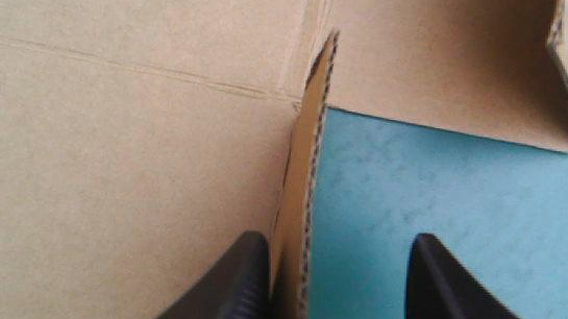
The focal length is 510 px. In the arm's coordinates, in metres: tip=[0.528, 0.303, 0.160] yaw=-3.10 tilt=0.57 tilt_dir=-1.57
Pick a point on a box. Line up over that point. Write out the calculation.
Box: pixel (163, 33)
Spot straight below the gripper: (329, 260)
Error right in the image ≈ -0.064 m
Error up in the image ≈ 0.082 m
Image right, in the arm's axes = (cos(yaw), sin(yaw)) = (cos(-3.10), sin(-3.10)) = (-0.999, -0.042)
Image up, in the arm's axes = (-sin(yaw), cos(yaw)) = (0.042, -0.999)
Move = error right × image right + error up × image up = -0.064 × (-0.999, -0.042) + 0.082 × (0.042, -0.999) = (0.067, -0.079) m
Target = tip + move = (0.528, 0.303) + (0.067, -0.079) = (0.595, 0.224) m
Distance to move = √(0.067² + (-0.079)²) = 0.104 m
Lined up already (within 0.02 m)? 0.104 ≥ 0.02, so no
